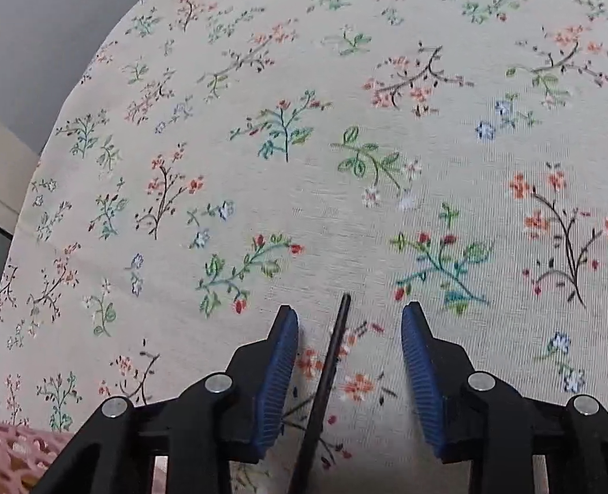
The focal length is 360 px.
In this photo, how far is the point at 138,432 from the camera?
70 millimetres

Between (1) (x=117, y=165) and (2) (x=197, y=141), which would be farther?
(1) (x=117, y=165)

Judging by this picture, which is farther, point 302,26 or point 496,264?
point 302,26

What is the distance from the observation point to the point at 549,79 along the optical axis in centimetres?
13.3

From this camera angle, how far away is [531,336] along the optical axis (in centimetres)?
10.2

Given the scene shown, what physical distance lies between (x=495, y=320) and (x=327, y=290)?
0.06 metres

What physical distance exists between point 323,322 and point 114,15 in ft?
1.79

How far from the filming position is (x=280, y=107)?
0.19 metres

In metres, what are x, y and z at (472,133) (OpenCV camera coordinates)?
(0.074, -0.050, 0.139)

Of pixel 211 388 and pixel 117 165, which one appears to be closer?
pixel 211 388

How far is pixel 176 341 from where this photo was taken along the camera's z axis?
0.15 metres

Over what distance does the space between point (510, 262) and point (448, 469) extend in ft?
0.26

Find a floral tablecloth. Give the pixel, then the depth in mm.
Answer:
(415, 89), 160 mm

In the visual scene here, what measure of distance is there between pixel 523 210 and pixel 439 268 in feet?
0.14

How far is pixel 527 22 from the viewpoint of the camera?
0.495 ft

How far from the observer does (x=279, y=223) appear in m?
0.16

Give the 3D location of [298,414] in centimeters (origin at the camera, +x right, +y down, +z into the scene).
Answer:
(-0.3, 6.2, 12.2)

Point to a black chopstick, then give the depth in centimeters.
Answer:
(324, 380), 12.4 centimeters

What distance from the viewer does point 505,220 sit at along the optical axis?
0.396ft
